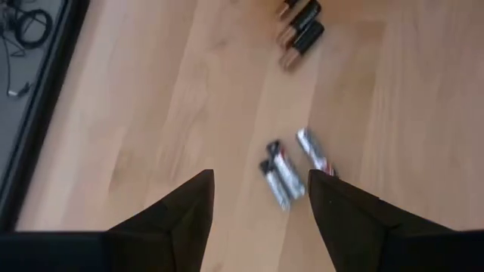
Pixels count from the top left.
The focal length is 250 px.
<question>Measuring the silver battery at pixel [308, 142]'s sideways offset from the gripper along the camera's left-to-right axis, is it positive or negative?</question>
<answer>positive</answer>
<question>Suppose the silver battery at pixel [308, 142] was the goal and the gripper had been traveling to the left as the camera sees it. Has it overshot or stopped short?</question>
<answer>overshot</answer>
